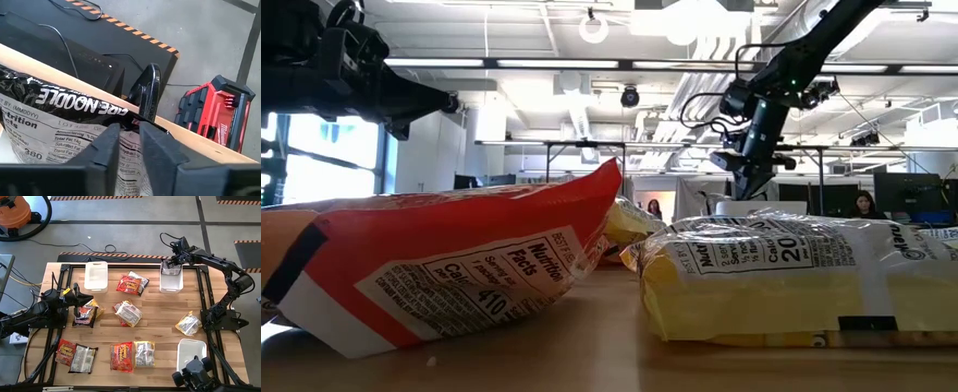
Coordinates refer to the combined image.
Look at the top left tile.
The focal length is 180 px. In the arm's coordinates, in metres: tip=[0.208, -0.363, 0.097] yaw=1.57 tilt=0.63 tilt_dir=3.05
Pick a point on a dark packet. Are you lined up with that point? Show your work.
Dark packet: pixel (62, 130)
Going straight down, the gripper lands at: (129, 129)
Offset right in the image ≈ -0.044 m
Offset up in the image ≈ -0.001 m
Image right, in the arm's axes = (cos(yaw), sin(yaw)) = (cos(1.57), sin(1.57)) = (0.001, 1.000)
Image up, in the arm's axes = (-sin(yaw), cos(yaw)) = (-1.000, 0.001)
Move = offset right × image right + offset up × image up = -0.044 × (0.001, 1.000) + (-0.001) × (-1.000, 0.001) = (0.001, -0.044) m
New position = tip + move = (0.208, -0.363) + (0.001, -0.044) = (0.209, -0.407) m
Length of the move = √(0.001² + (-0.044)²) = 0.044 m
Lined up (within 0.02 m)? 0.044 ≥ 0.02, so no
